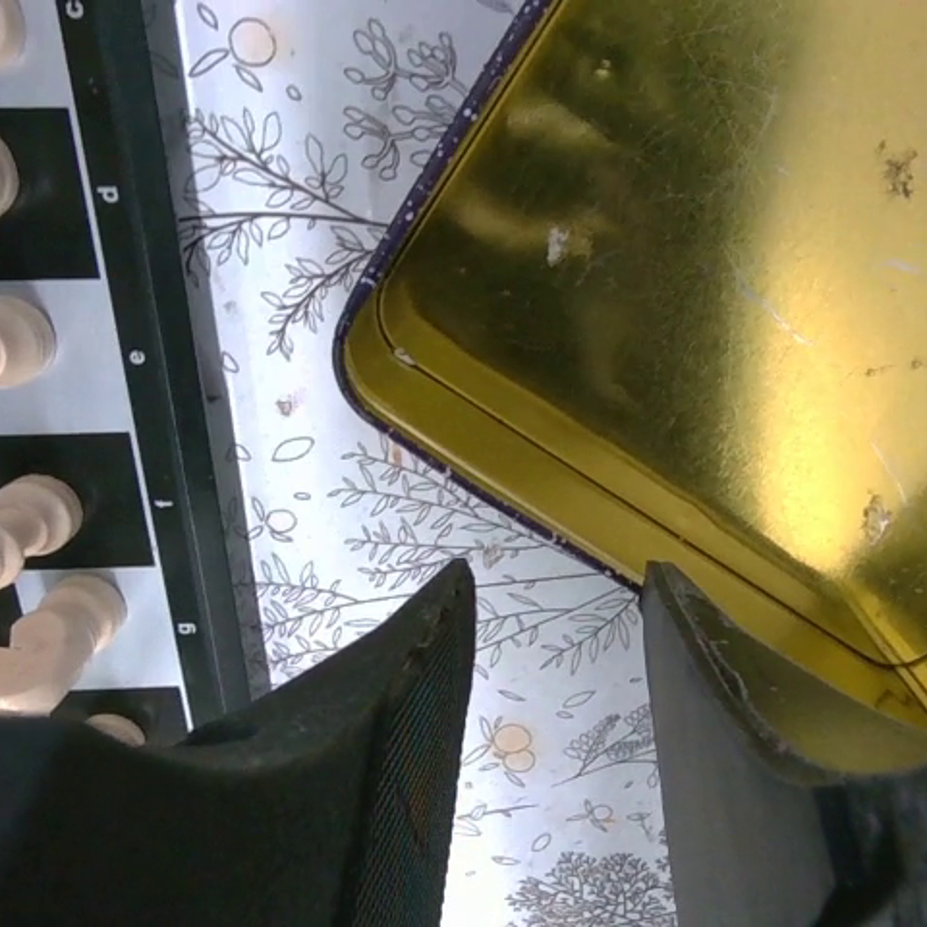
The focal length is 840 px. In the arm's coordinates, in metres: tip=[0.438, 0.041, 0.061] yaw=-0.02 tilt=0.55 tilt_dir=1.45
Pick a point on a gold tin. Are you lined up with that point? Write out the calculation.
Gold tin: at (833, 250)
Spot straight below the gripper: (555, 529)
Offset right in the image ≈ 0.063 m
Offset up in the image ≈ 0.052 m
Image right, in the arm's axes = (cos(yaw), sin(yaw)) = (cos(-0.02), sin(-0.02)) = (1.000, -0.020)
Image up, in the arm's axes = (-sin(yaw), cos(yaw)) = (0.020, 1.000)
Move = offset right × image right + offset up × image up = 0.063 × (1.000, -0.020) + 0.052 × (0.020, 1.000) = (0.064, 0.051) m
Goal = tip + move = (0.438, 0.041) + (0.064, 0.051) = (0.502, 0.092) m
Distance to move = √(0.064² + 0.051²) = 0.082 m
Lined up (within 0.02 m)? 0.082 ≥ 0.02, so no
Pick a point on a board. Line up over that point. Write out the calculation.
Board: at (99, 425)
Spot straight below the gripper: (555, 529)
Offset right in the image ≈ -0.095 m
Offset up in the image ≈ 0.019 m
Image right, in the arm's axes = (cos(yaw), sin(yaw)) = (cos(-0.02), sin(-0.02)) = (1.000, -0.020)
Image up, in the arm's axes = (-sin(yaw), cos(yaw)) = (0.020, 1.000)
Move = offset right × image right + offset up × image up = -0.095 × (1.000, -0.020) + 0.019 × (0.020, 1.000) = (-0.095, 0.021) m
Goal = tip + move = (0.438, 0.041) + (-0.095, 0.021) = (0.343, 0.062) m
Distance to move = √((-0.095)² + 0.021²) = 0.097 m
Lined up to begin with (within 0.02 m)? 0.097 ≥ 0.02, so no
